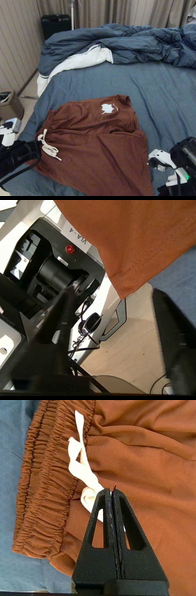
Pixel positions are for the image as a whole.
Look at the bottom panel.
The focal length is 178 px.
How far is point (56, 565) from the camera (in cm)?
18.5
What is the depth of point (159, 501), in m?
0.204
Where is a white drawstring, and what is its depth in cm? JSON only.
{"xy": [81, 465], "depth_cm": 16.0}
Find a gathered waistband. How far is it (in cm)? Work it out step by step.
Pixel: (45, 481)
Endpoints: (21, 471), (77, 482)
Span in pixels = √((77 − 21)² + (482 − 471)²) = 57 px
Real span ≈ 5.9 cm
Depth = focal length × real span ÷ span in pixels = 178 × 5.9 ÷ 57 = 18.4 cm
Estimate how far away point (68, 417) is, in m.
0.181
